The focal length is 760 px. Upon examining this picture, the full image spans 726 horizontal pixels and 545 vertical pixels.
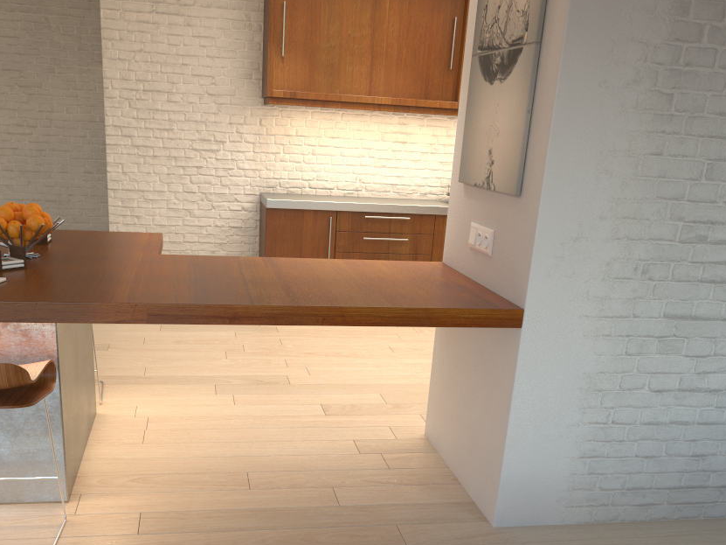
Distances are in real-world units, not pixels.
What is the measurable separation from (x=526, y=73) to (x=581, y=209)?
53cm

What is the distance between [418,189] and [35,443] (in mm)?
5001

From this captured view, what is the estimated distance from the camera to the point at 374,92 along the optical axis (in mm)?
6713

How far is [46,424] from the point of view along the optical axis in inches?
114

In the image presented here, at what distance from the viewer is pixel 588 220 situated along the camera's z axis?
2863mm

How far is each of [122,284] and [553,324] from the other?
163 cm

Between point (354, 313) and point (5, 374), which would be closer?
point (5, 374)

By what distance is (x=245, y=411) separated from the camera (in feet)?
13.6

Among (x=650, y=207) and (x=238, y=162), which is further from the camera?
(x=238, y=162)

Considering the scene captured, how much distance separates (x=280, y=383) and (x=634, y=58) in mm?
2735

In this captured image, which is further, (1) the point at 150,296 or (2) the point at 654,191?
(2) the point at 654,191

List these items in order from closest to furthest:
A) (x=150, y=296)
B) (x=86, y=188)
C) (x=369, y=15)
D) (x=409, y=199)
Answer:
(x=150, y=296)
(x=369, y=15)
(x=409, y=199)
(x=86, y=188)

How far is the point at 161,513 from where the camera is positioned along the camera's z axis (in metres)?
2.94

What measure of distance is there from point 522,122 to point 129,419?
244 cm

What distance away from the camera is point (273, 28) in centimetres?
637

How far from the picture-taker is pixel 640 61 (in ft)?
9.15

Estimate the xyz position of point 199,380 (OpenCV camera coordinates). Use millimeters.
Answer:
(-1005, 656, 4608)

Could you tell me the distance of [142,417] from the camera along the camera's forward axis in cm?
394

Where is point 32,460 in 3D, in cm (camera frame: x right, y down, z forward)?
(-132, 74, 292)

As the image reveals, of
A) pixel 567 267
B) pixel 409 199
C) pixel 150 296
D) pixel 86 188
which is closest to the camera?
pixel 150 296

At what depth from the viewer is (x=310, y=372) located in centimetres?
492

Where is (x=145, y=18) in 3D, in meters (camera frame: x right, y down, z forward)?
(-1.79, -2.05, 6.59)

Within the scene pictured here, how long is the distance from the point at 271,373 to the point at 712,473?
264 cm
